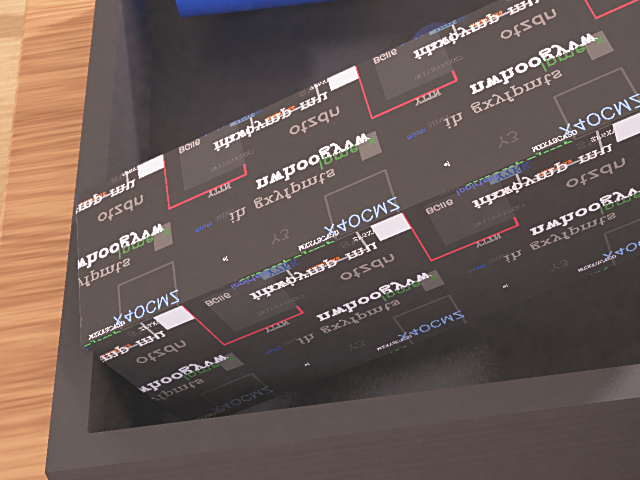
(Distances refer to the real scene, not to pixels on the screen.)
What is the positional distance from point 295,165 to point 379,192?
33 mm

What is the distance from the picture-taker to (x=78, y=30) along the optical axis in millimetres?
559

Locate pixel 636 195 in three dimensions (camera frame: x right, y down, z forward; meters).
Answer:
(0.095, -0.013, 0.287)

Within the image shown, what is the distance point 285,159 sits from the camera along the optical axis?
30.1cm

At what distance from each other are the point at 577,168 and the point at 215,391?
0.471ft

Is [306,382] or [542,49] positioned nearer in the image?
[542,49]

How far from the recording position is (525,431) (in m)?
0.279

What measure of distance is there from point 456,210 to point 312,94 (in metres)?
0.067

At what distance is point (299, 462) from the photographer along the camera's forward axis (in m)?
0.278

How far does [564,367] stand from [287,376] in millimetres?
112

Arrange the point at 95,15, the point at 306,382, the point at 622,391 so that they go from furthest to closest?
the point at 95,15
the point at 306,382
the point at 622,391

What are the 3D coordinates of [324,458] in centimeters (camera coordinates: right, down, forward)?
(0.1, 6.4, 27.8)

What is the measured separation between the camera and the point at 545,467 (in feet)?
0.969

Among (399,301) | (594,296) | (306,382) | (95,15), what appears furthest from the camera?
(95,15)

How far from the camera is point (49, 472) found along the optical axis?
0.878 ft

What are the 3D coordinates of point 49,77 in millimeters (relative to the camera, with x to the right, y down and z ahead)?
(-150, -90, 528)

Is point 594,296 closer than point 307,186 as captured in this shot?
No

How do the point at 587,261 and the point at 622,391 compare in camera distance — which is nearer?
the point at 622,391

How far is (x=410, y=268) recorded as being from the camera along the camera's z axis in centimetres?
29.5

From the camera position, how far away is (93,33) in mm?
420

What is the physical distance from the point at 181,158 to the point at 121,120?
0.093 meters

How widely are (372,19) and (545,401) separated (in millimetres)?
321

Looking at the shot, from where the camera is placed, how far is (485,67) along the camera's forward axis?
28.8 cm
